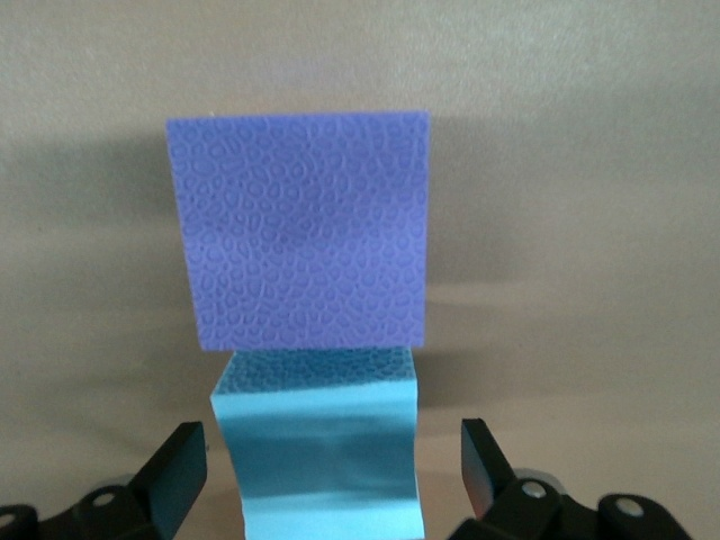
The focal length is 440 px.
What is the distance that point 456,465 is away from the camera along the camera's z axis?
0.663 feet

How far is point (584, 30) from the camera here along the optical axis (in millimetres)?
140

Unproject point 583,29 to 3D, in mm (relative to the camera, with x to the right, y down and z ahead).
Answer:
(72, -79, 140)

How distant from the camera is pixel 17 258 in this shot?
16.8cm

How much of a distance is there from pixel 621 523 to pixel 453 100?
0.128 meters

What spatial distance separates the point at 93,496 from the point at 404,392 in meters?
0.081

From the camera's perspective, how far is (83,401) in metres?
0.191

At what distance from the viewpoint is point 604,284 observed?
171mm

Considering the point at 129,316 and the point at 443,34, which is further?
the point at 129,316

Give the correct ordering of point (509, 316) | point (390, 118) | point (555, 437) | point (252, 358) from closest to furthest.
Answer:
point (390, 118), point (252, 358), point (509, 316), point (555, 437)

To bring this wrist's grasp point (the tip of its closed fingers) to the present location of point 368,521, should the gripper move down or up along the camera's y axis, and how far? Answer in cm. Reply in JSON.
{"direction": "down", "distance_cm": 2.2}

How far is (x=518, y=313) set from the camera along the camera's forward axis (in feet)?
0.575

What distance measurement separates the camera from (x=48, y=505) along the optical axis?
21.2 cm

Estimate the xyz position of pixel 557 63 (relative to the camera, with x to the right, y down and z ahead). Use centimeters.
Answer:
(6.5, -6.9, 14.4)

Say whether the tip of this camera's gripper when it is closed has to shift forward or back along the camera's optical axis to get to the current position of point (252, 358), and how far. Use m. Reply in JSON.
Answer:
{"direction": "back", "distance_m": 0.028}

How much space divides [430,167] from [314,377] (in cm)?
8.3

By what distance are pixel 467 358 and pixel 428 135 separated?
11.4 centimetres

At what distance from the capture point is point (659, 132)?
15.1cm

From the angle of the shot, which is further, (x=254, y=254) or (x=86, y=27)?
(x=86, y=27)

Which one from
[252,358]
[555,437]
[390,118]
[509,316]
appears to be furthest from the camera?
[555,437]

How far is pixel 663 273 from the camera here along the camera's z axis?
6.65 inches

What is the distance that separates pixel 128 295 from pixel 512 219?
6.02 inches

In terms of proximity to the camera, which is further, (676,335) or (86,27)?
(676,335)

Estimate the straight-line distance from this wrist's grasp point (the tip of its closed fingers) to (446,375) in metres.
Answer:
0.053

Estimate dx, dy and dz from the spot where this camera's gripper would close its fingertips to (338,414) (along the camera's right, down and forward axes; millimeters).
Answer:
(4, -18, -37)

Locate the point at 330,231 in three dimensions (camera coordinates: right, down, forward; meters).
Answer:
(-0.008, -0.010, 0.104)

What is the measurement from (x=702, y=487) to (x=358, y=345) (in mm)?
204
